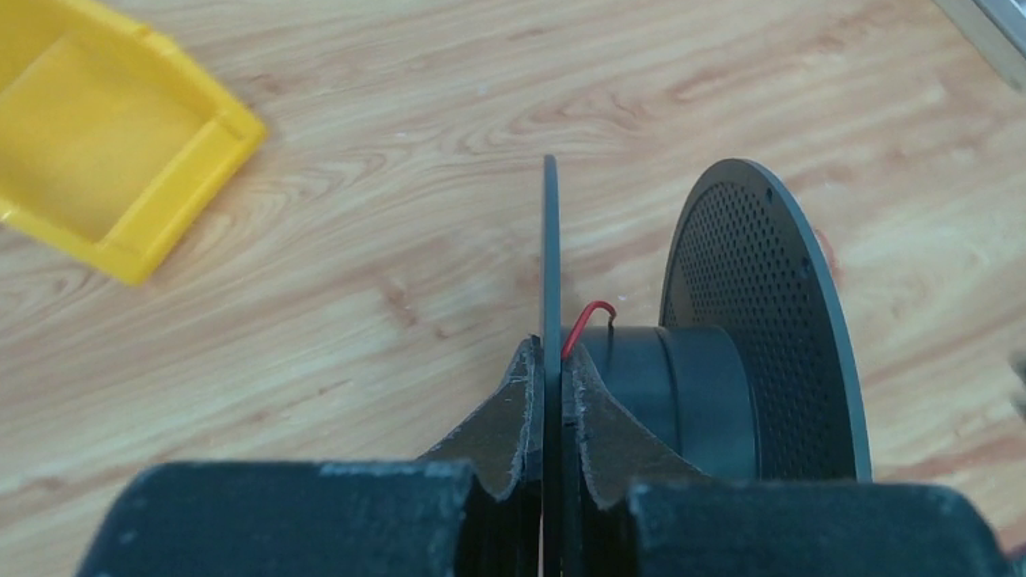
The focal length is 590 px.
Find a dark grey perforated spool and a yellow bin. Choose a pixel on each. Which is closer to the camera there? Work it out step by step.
Dark grey perforated spool: at (747, 272), depth: about 17.3 cm
Yellow bin: at (116, 136), depth: about 37.4 cm
Compare the depths: 17.3 < 37.4
Closer: dark grey perforated spool
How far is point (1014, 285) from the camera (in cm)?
40.6
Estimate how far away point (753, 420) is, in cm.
16.2
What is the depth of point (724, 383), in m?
0.168
